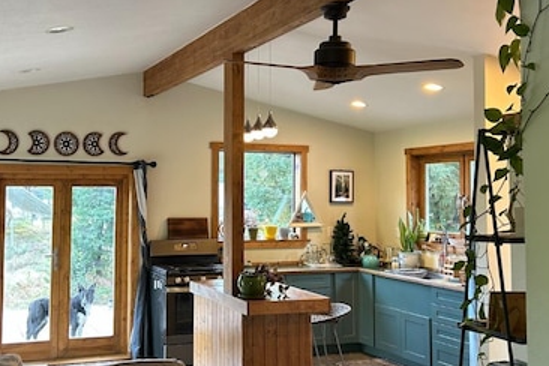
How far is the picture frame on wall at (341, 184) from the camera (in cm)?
797.3
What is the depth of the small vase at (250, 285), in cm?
453.9
